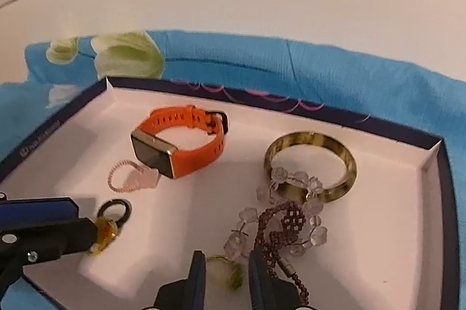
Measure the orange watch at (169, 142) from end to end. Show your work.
Real size ~ 6.3 cm
Endpoints: (133, 145), (224, 138)
Size in pixels = sqrt((224 - 133)**2 + (145 - 138)**2) = 91 px
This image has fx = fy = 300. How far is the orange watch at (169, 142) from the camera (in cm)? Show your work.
Distance from the camera = focal length * real size / size in pixels = 300 * 6.3 / 91 = 20.8 cm
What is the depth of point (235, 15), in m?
0.269
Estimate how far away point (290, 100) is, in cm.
20.6
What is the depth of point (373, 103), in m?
0.238
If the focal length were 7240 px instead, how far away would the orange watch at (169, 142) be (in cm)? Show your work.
Distance from the camera = focal length * real size / size in pixels = 7240 * 6.3 / 91 = 501.2 cm
